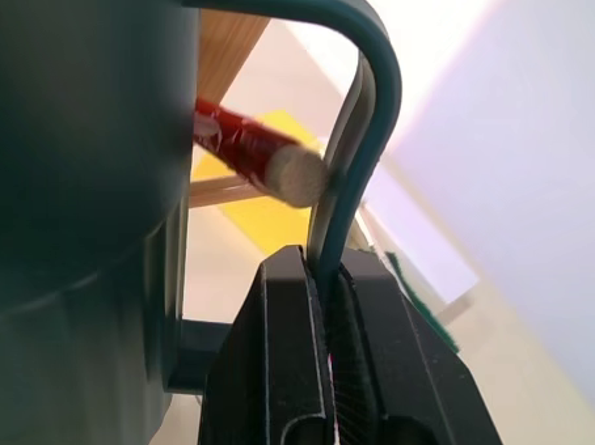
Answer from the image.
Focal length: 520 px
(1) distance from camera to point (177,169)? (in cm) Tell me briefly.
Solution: The estimated depth of point (177,169) from the camera is 7.5cm.
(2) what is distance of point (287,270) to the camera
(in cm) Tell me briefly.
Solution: The depth at point (287,270) is 8.1cm.
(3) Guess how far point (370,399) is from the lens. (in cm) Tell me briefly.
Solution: The picture puts point (370,399) at a depth of 6.2cm.
